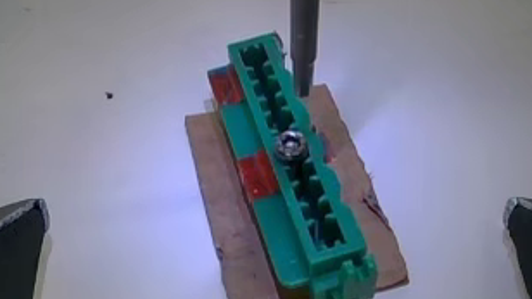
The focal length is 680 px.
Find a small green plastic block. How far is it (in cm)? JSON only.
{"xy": [313, 237], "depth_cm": 10.2}
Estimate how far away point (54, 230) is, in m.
0.12
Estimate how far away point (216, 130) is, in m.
0.13
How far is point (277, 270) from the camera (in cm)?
10.3
